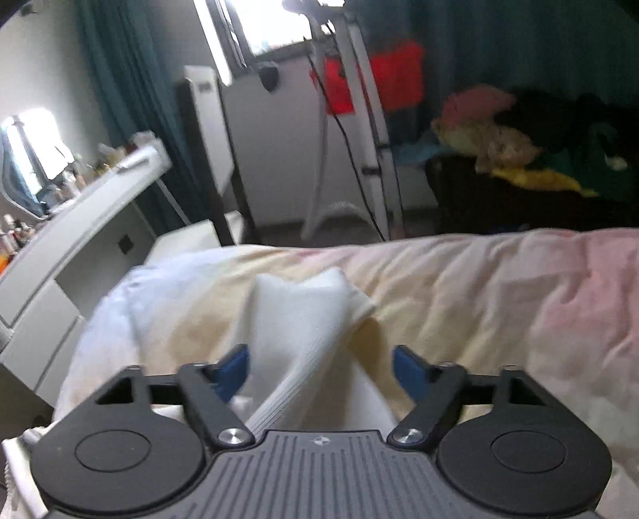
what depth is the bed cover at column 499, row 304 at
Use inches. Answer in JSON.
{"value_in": 7.7}

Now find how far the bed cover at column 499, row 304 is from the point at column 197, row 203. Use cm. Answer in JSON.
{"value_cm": 157.1}

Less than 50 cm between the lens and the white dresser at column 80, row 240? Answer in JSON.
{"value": false}

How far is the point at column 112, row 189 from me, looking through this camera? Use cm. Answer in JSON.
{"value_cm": 97.3}

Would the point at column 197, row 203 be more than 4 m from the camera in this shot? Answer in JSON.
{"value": false}

